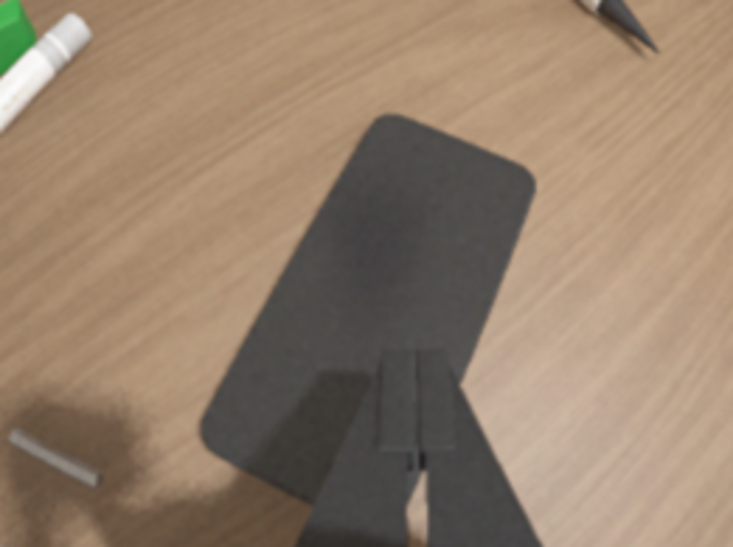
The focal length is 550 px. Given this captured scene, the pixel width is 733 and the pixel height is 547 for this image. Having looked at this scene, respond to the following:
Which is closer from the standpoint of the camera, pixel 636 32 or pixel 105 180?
pixel 105 180

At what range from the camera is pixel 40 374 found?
17.9 centimetres

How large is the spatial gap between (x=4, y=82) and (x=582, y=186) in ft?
0.85

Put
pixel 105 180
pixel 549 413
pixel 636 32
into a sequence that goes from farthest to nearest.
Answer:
1. pixel 636 32
2. pixel 105 180
3. pixel 549 413

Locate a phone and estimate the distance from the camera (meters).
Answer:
[369, 293], 0.186 meters

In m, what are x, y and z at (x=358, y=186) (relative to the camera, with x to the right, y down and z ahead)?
(-0.003, -0.032, 0.201)

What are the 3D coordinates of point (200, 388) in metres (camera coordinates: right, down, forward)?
(-0.056, 0.040, 0.181)

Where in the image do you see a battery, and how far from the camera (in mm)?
[32, 71], 211 mm

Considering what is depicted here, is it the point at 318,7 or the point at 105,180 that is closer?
the point at 105,180

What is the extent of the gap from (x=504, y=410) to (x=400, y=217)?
0.08 meters

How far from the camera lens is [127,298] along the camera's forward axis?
0.19 metres

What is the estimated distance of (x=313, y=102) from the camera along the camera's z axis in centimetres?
22.4

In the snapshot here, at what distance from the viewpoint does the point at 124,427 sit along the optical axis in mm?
175

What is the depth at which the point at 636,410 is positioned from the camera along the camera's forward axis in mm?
180

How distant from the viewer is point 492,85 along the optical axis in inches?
9.08

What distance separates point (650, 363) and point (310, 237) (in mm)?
134

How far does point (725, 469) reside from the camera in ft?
0.56

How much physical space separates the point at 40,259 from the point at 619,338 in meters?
0.23

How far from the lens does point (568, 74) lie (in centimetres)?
23.5
